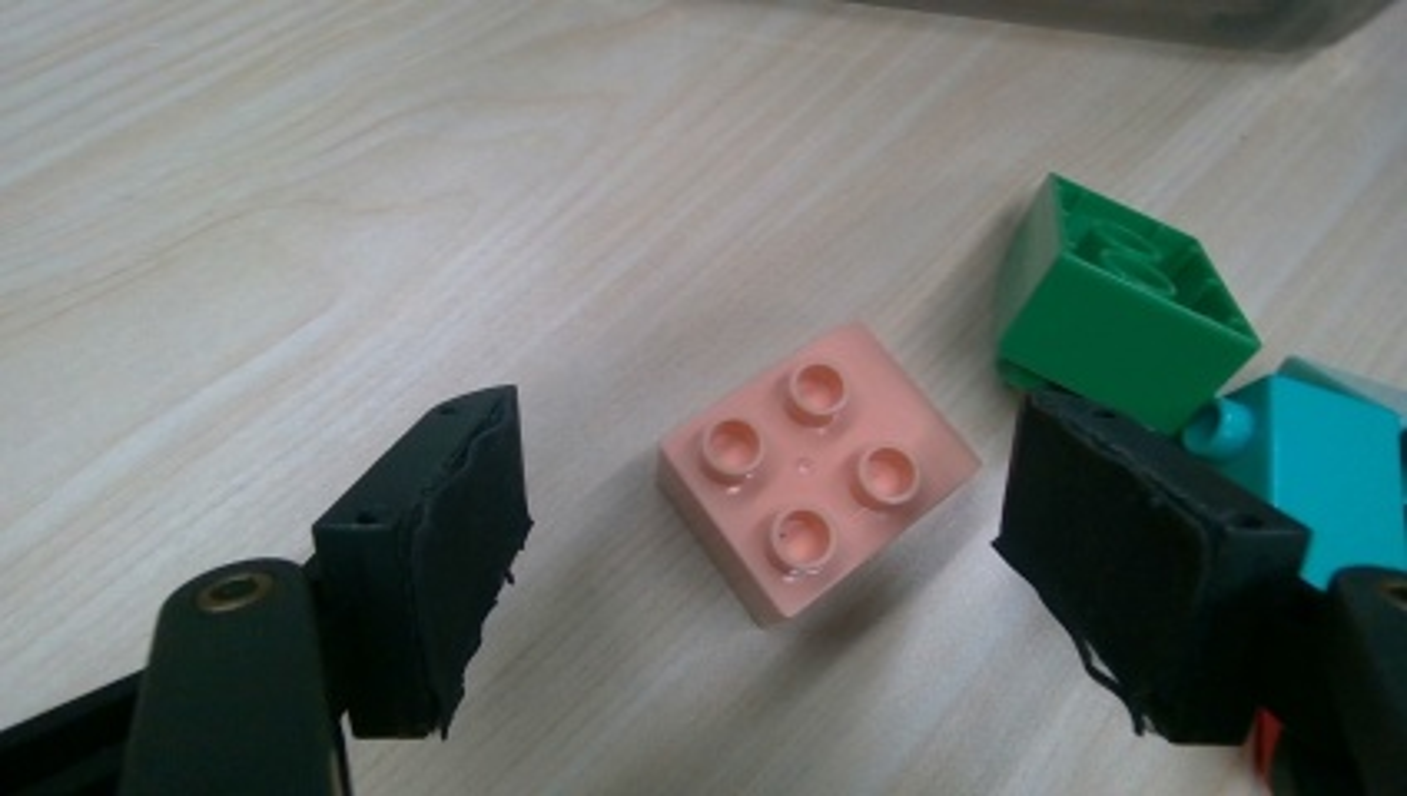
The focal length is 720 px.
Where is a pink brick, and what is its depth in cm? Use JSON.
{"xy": [824, 456], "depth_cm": 10.9}
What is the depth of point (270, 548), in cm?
11.4
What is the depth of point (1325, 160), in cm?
16.6
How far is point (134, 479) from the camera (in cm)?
11.6
